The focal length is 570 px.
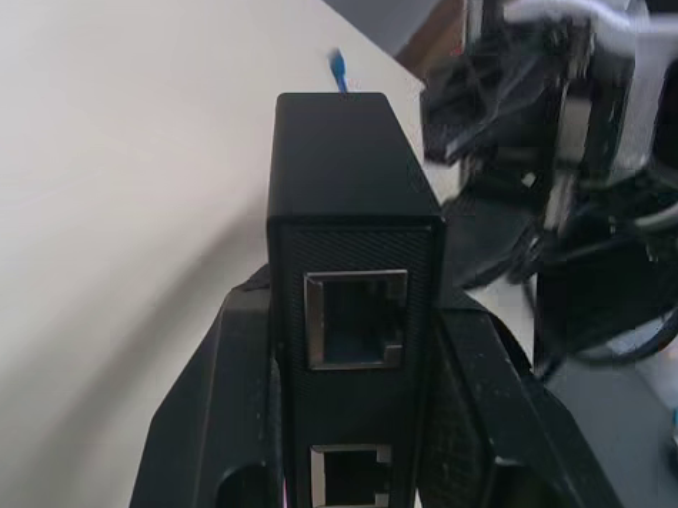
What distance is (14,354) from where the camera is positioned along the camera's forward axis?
0.557 feet

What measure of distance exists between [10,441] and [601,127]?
0.613 feet

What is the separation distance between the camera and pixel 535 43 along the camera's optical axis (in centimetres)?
15.2

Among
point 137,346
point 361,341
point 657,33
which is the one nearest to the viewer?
point 361,341

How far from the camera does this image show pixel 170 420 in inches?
2.46

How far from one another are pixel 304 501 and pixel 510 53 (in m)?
0.122

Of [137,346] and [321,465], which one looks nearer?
[321,465]

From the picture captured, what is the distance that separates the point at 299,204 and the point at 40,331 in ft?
0.489

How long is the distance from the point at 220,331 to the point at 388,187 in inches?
1.14

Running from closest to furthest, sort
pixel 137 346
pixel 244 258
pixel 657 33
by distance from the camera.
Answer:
pixel 657 33, pixel 137 346, pixel 244 258

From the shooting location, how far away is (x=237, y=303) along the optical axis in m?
0.079

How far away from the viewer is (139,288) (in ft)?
0.707

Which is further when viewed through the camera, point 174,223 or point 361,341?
point 174,223

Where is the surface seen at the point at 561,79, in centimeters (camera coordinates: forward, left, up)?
(15.4, -5.9, 4.7)

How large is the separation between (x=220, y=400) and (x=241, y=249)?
0.685 ft

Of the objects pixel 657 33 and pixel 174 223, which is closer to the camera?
pixel 657 33

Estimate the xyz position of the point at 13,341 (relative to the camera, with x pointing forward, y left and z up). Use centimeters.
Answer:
(17.2, 10.4, -2.8)

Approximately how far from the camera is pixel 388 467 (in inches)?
3.19

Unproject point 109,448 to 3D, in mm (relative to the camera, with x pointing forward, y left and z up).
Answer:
(170, 71, -60)

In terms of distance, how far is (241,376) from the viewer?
0.216 feet

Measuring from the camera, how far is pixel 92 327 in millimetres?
193

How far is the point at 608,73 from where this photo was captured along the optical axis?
0.153m

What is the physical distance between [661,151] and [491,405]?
0.443 feet
